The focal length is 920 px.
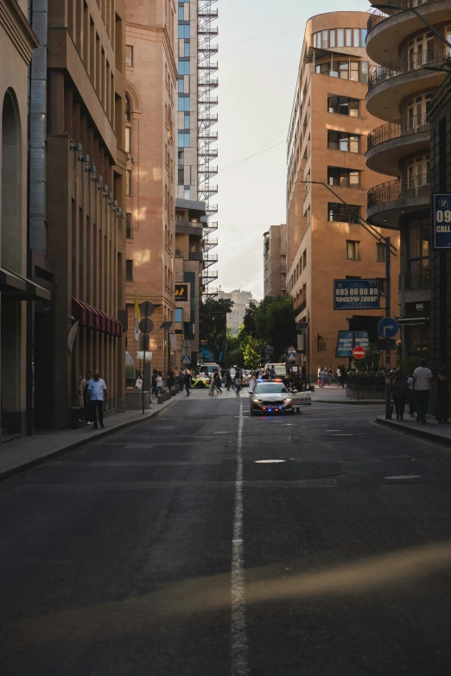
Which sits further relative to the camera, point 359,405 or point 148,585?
point 359,405

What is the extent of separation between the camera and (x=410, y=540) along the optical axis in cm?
879

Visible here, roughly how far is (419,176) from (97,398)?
956 inches

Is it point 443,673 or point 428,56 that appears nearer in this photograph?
point 443,673

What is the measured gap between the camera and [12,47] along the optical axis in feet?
71.9

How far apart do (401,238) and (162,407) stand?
14878 millimetres

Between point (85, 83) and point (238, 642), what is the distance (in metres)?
29.4

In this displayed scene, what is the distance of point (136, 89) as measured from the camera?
236 feet

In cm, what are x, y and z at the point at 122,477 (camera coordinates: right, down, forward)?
(-168, 228, 1496)

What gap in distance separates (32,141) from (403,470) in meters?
16.5

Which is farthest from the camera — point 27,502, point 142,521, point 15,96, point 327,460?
point 15,96

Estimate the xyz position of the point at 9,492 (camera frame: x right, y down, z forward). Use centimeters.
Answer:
(-309, 221, 1318)

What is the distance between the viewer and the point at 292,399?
3800cm

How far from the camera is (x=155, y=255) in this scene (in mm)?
71688

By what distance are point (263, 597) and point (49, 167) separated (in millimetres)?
22899

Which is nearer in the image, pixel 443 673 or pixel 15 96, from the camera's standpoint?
pixel 443 673

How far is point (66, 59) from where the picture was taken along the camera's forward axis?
28.4 meters

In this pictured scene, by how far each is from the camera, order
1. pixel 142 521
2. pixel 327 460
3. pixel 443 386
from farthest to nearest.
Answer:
pixel 443 386, pixel 327 460, pixel 142 521

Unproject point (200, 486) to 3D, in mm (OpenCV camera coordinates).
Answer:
(-362, 2182, 13516)

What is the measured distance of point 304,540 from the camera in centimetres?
886

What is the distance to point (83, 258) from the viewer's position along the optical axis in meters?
31.7

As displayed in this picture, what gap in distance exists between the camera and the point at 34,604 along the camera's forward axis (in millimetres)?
6543

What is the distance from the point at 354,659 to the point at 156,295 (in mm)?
66663
